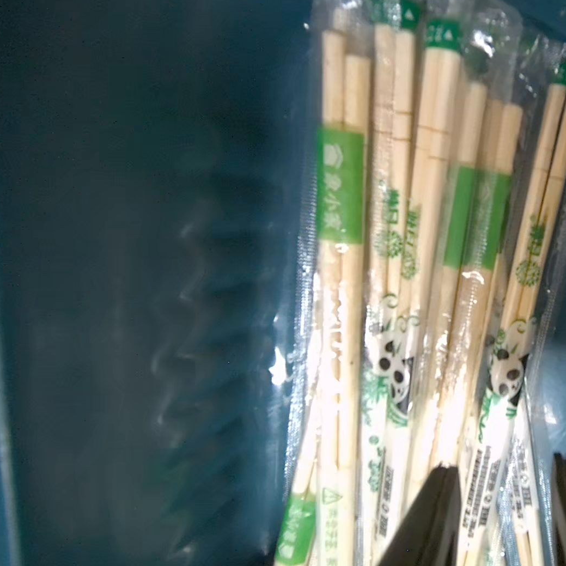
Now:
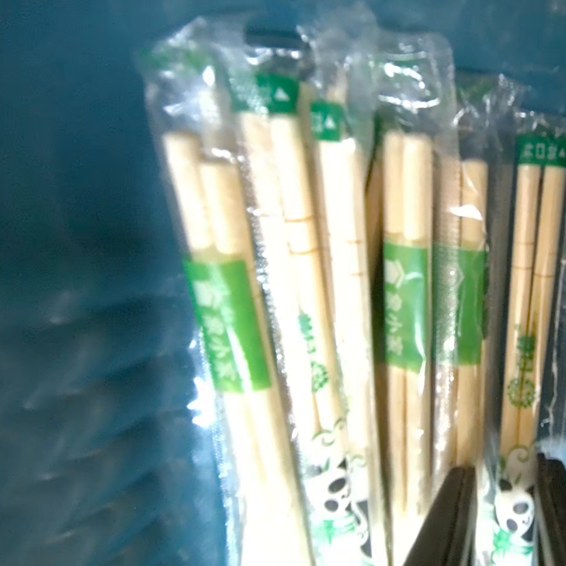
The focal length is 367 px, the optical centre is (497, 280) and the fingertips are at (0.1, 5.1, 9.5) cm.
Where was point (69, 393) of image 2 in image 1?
[190, 242]
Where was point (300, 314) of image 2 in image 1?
[391, 189]
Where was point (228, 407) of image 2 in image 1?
[326, 255]
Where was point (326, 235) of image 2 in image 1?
[418, 128]
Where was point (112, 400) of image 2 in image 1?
[215, 259]
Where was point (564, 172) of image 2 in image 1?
out of view
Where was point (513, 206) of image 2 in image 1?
[542, 118]
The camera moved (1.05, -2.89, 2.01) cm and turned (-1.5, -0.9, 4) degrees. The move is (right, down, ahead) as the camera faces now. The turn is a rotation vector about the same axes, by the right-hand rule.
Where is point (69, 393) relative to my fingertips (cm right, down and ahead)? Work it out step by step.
Same point in image 1: (190, 242)
Lens distortion: small
With the camera's turn undone = (190, 242) rotated by (1.5, 0.9, -4) degrees = (197, 254)
Parallax in y = 254 - 393 = -139 px
Pixels from centre = 254 - 280 = -26 px
Depth = (focal length × move down - pixels from centre × move ahead) / parallax = (367 × (-2.89) - (-26) × 2.01) / (-139) = (-1060.63 - (-52.26)) / (-139) = -1008.37 / (-139) = 7.3 cm
Right of the camera = (x - centre x) × depth / focal length = (69 - 497) × 7.3 / 367 = -8.5 cm
Down from the camera = (y - centre y) × depth / focal length = (393 - 280) × 7.3 / 367 = 2.2 cm
From the fingertips = (right, down, depth) - fingertips = (-8.5, 2.2, 7.3) - (0.1, 5.1, 9.5) = (-8.6, -2.9, -2.2) cm
If I closed now, would that point be between the fingertips? no
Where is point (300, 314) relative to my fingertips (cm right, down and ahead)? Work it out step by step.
Same point in image 1: (391, 189)
Lens distortion: small, but non-square pixels can throw off triangulation
Estimated depth ≈ 8.0 cm
Right of the camera = (x - centre x) × depth / focal length = (300 - 497) × 8.0 / 367 = -4.3 cm
Down from the camera = (y - centre y) × depth / focal length = (314 - 280) × 8.0 / 367 = 0.7 cm
From the fingertips = (right, down, depth) - fingertips = (-4.3, 0.7, 8.0) - (0.1, 5.1, 9.5) = (-4.4, -4.4, -1.5) cm
If I closed now, would that point be between the fingertips? no
